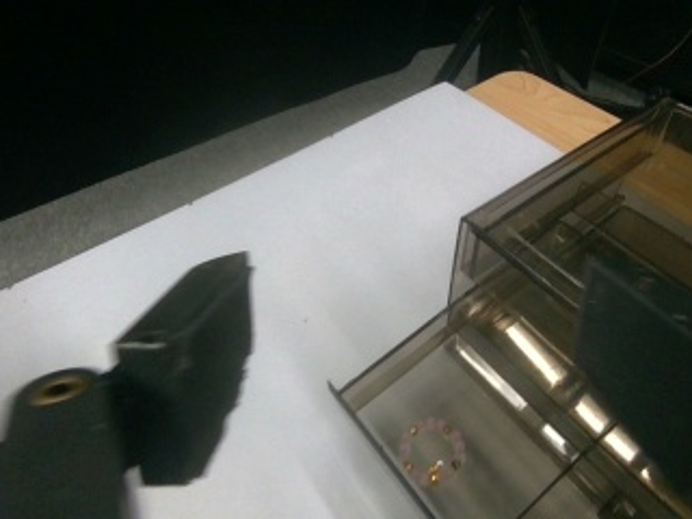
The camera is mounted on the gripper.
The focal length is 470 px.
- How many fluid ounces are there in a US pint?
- A US pint holds 16 US fluid ounces.
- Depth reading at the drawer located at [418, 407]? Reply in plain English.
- Roughly 0.239 m.
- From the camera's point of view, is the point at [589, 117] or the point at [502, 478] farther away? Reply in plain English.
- The point at [589, 117] is deeper.
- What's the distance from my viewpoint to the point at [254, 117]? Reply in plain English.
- Roughly 1.413 m from the viewpoint.
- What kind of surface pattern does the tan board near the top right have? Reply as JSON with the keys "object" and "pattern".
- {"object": "tan board", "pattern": "wood grain"}
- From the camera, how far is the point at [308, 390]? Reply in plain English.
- Depth: 0.252 m.
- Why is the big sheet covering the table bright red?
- It isn't red; it's white.
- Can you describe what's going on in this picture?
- Dark gripper parts reach in over a table covered with a white sheet. On the right is a smoky, see-through container with an open drawer, and a pale pink beaded bracelet with gold-coloured details lies inside it. The background is mostly very dark, with a strip of grey beyond the table.
